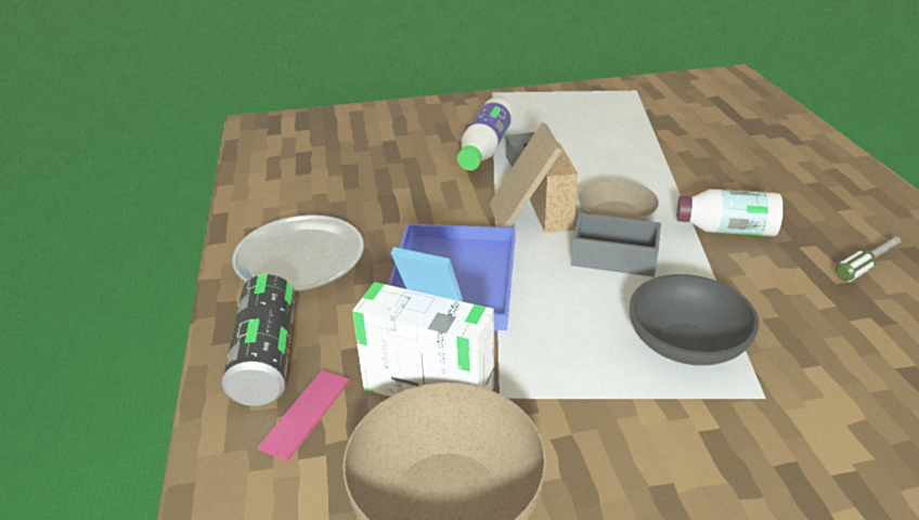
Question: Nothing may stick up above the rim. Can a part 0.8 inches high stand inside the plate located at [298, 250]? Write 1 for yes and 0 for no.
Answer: 0

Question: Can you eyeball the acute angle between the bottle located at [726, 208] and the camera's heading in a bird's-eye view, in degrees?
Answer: 80

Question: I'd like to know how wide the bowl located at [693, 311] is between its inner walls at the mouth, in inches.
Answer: 4.3

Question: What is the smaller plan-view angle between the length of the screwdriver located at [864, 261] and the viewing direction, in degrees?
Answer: 56

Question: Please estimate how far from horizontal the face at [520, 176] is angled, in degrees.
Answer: 59

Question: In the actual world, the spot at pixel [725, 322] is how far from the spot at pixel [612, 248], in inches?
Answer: 5.5

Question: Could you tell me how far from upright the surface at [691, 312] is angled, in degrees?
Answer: 60

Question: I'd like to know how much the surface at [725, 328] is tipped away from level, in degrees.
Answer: 32

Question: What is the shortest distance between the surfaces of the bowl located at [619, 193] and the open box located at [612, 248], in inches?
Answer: 0.2

